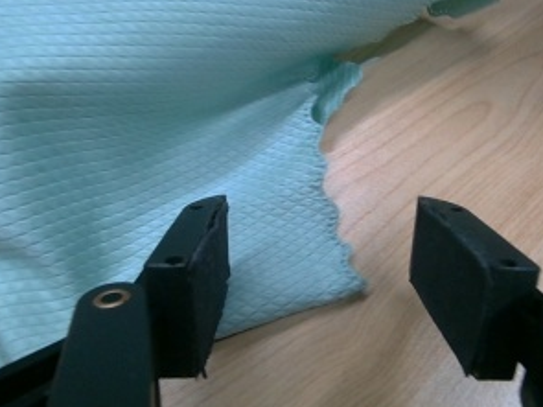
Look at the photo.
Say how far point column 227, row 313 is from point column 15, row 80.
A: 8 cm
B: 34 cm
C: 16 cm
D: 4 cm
A: 8 cm

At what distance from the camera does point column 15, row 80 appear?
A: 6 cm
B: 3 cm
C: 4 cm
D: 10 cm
D: 10 cm

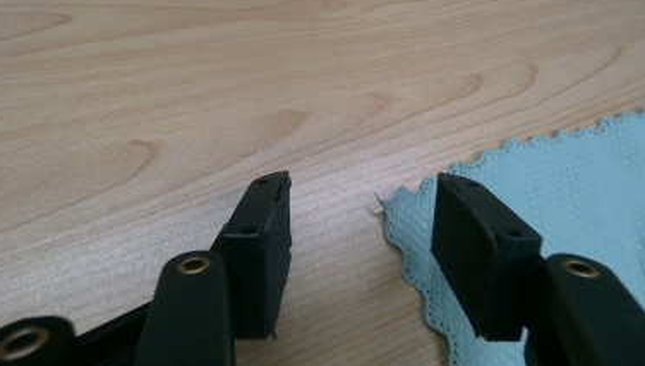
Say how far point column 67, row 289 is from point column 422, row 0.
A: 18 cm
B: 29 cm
A: 18 cm

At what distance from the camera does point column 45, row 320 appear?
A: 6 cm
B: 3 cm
A: 6 cm

